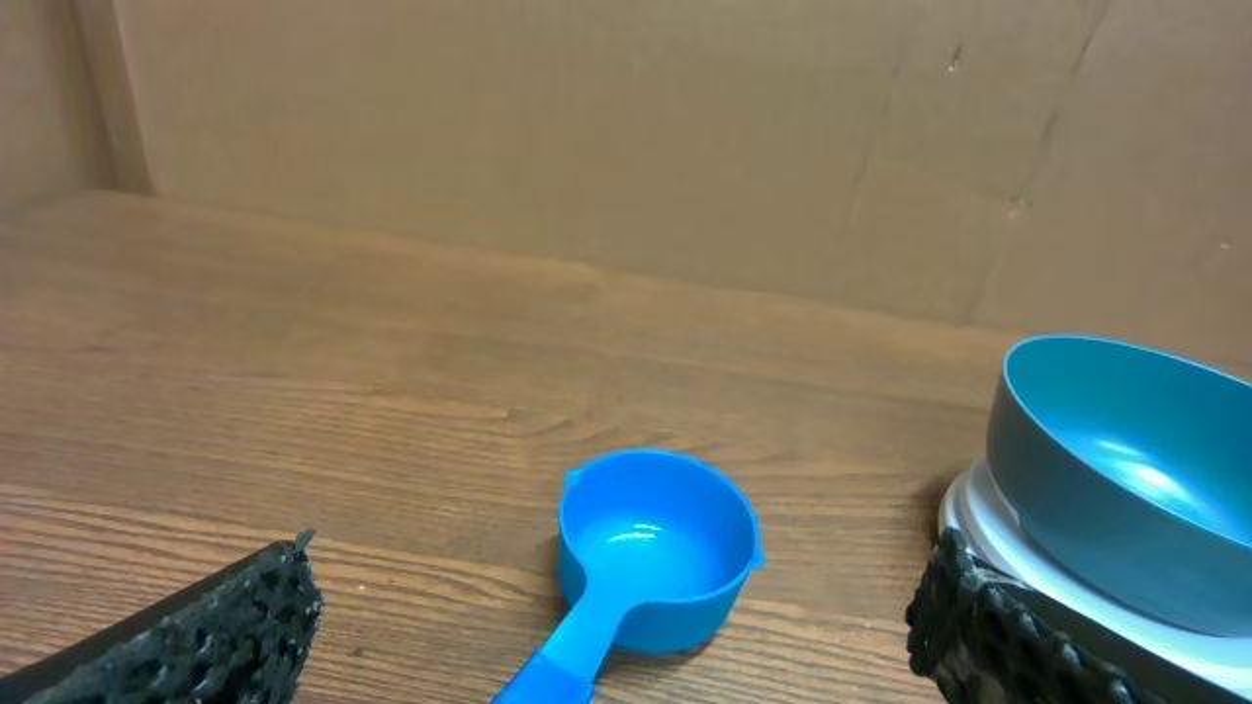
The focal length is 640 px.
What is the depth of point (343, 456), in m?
0.346
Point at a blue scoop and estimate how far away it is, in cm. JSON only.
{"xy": [662, 554], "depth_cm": 30.7}
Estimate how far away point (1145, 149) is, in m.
0.538
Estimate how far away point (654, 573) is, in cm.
30.0
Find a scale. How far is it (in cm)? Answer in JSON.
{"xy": [975, 511], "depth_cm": 32.1}
